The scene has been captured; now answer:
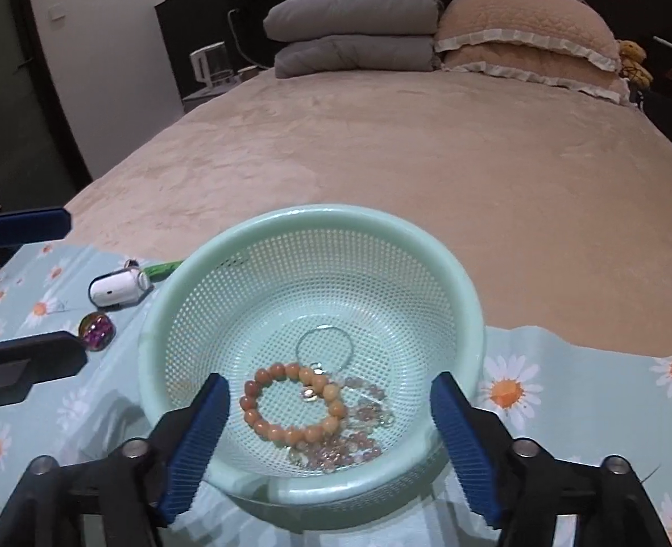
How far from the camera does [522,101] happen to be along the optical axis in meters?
0.708

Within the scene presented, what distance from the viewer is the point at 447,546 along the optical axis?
150 millimetres

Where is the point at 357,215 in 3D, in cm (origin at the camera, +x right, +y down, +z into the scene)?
(1.6, -4.3, 25.8)

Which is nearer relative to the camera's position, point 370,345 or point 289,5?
point 370,345

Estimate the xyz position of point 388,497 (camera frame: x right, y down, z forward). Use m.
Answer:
(0.033, 0.135, 0.180)

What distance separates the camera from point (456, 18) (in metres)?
0.915

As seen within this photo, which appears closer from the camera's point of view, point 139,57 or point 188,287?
point 188,287

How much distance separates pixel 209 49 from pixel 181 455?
71.55 inches

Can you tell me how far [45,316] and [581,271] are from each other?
626mm

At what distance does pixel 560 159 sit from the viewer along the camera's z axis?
1.502 ft

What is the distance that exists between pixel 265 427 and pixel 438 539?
0.137 m

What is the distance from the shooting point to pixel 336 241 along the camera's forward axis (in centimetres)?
27.5

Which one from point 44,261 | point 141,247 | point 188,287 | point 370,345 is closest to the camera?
point 188,287

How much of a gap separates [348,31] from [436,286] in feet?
3.826

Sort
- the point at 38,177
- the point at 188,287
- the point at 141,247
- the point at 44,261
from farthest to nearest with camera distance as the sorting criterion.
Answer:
the point at 38,177
the point at 44,261
the point at 141,247
the point at 188,287

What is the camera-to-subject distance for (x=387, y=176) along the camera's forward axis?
45.0cm

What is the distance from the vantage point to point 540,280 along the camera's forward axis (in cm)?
28.5

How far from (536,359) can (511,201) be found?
0.775 ft

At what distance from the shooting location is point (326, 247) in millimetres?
281

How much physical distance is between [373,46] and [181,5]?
4.619ft

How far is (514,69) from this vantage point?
0.907 metres

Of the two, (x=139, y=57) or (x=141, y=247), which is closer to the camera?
(x=141, y=247)

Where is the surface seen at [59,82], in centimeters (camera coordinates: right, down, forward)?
(-139.6, -100.9, 116.6)
